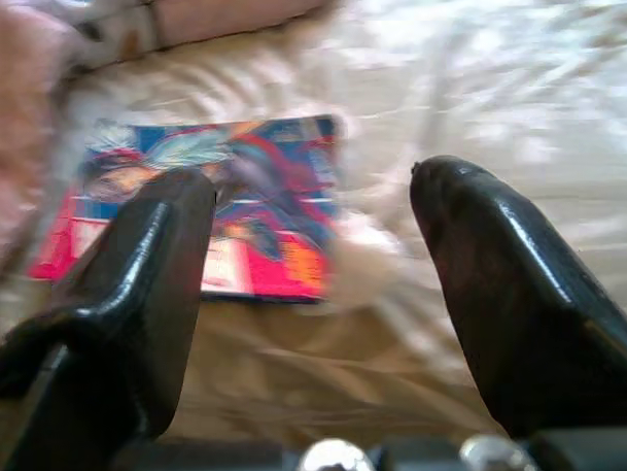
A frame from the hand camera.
Next: pixel (137, 236) or pixel (517, 112), which is closer to the camera?

Weighing pixel (137, 236) against pixel (517, 112) for camera distance, the nearer is pixel (137, 236).

Next: pixel (151, 107) or pixel (610, 114), which is closer to the camera?

Weighing pixel (151, 107) against pixel (610, 114) for camera distance, the nearer is pixel (610, 114).

Next: pixel (383, 102) or pixel (390, 368), which is closer to the camera?

Weighing pixel (383, 102) against pixel (390, 368) for camera distance, the nearer is pixel (390, 368).

How far off is pixel (408, 148) from whoever took this picture in centimeters?

The estimated depth of pixel (408, 148) from the camera is 33.4 centimetres.

